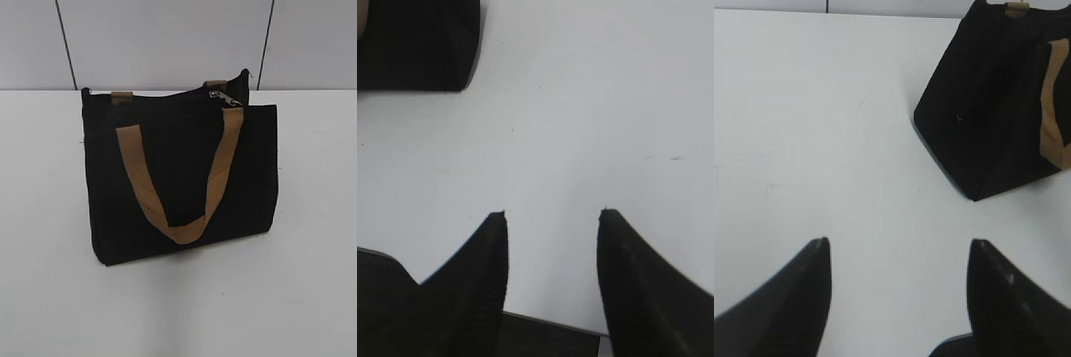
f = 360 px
Q: Tell me the distance between the point at (x=455, y=171) and the bag seen at (x=408, y=45).
A: Close to 136 millimeters.
Q: Of the two, the bag seen at (x=408, y=45) and the point at (x=490, y=247), which is closest to the camera?
A: Going with the point at (x=490, y=247).
Q: how far away is the point at (x=455, y=171) from the camera in this shot
A: I'd estimate 360 millimeters.
Q: depth from camera for the point at (x=674, y=305)
A: Roughly 69 millimeters.
Q: From where the camera stands, is the point at (x=648, y=173) or the point at (x=677, y=57) closer?
A: The point at (x=648, y=173), by the look of it.
Q: i need the depth for the point at (x=708, y=193)
A: It's 343 millimeters away.
Q: What is the depth value of the point at (x=441, y=20)?
A: Approximately 366 millimeters.
